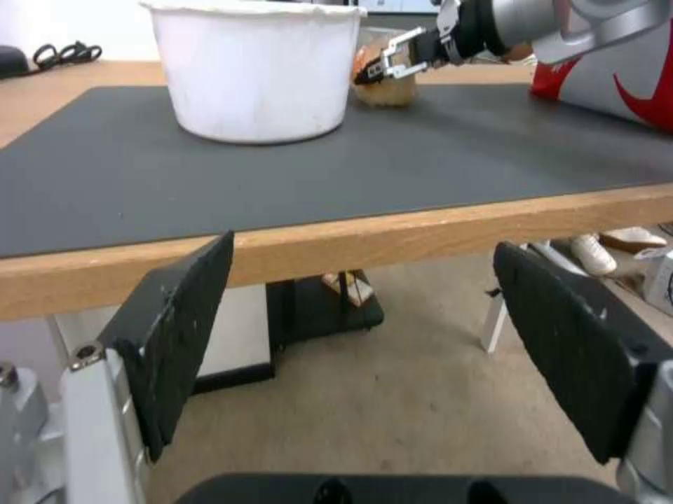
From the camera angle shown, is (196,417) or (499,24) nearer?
(499,24)

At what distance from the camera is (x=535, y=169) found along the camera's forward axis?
327mm

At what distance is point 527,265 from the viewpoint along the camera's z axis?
0.364 feet

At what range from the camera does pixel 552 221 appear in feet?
0.899

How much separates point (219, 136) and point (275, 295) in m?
1.024

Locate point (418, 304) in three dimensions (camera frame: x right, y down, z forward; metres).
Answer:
(0.357, 0.166, 1.472)

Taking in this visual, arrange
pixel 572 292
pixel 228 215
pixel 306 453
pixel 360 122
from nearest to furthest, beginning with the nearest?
pixel 572 292 < pixel 228 215 < pixel 360 122 < pixel 306 453

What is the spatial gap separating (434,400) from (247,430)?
0.597 meters

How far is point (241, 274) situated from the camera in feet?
0.734

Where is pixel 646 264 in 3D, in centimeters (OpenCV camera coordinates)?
(137.3, 3.9, 148.6)

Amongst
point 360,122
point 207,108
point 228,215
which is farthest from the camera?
point 360,122

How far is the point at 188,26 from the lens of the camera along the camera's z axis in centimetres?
27.9

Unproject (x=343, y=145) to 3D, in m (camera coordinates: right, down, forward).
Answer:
(0.008, -0.083, 0.347)

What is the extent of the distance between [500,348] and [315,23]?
49.82 inches

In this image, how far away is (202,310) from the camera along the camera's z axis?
11.2 centimetres

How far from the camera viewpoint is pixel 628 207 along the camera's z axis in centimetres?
29.2

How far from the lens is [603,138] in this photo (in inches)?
16.09

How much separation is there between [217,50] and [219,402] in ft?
3.204

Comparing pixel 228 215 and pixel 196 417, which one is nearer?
pixel 228 215

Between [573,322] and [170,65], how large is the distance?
1.126ft

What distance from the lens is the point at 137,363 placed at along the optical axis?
81 mm

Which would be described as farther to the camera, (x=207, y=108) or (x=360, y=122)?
(x=360, y=122)

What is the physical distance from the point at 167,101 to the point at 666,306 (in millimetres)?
1878
